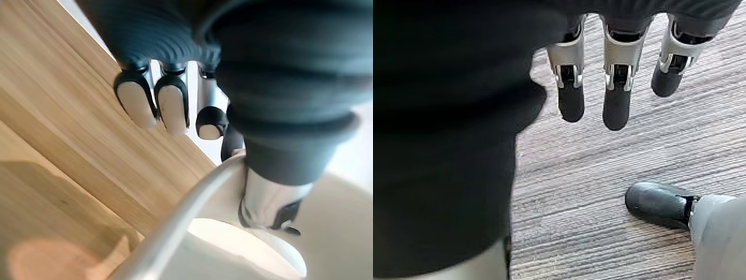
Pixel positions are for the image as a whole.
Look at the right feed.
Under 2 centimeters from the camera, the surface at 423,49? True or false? false
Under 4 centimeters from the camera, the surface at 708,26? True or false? false
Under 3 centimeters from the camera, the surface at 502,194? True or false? false
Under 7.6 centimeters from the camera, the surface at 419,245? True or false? true
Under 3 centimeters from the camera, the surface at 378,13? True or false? false
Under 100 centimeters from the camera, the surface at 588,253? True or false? true
